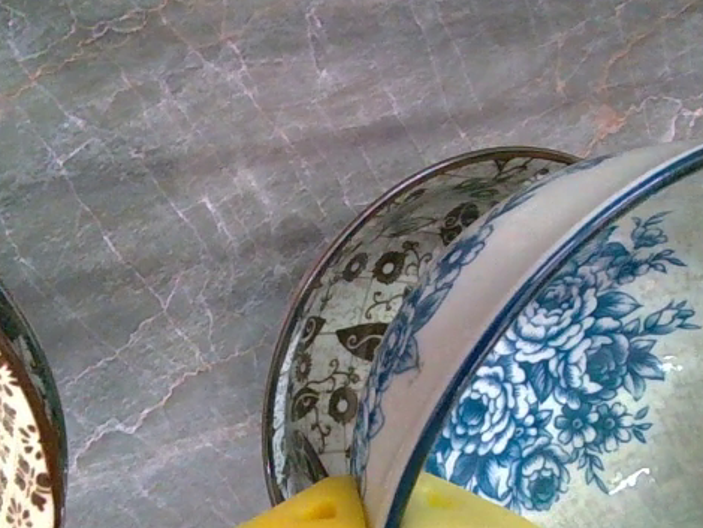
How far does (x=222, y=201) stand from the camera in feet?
0.53

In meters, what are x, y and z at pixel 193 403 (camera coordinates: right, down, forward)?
(-0.044, 0.039, 0.166)

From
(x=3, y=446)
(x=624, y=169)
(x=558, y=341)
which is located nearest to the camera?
(x=624, y=169)

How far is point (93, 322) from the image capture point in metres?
0.15

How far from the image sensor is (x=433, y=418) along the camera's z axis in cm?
6.8

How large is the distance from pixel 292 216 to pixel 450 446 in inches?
3.08

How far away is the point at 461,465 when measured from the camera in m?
0.13

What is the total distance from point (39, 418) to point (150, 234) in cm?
7.4

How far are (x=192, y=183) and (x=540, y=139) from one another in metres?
0.11

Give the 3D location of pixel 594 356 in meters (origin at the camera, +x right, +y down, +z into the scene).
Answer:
(0.059, 0.022, 0.138)

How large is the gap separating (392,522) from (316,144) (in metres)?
0.12

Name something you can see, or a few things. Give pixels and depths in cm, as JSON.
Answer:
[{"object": "leaf-patterned bowl", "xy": [358, 304], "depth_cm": 16.6}, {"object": "blue-and-white bowl", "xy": [582, 380], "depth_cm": 13.9}]

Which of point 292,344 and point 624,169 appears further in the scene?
point 292,344

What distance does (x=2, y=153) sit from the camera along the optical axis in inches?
5.64

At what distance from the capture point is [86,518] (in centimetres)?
16.0

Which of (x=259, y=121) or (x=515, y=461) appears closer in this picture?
(x=515, y=461)

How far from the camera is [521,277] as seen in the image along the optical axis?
2.74 inches

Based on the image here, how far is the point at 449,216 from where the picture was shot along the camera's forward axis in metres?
0.16
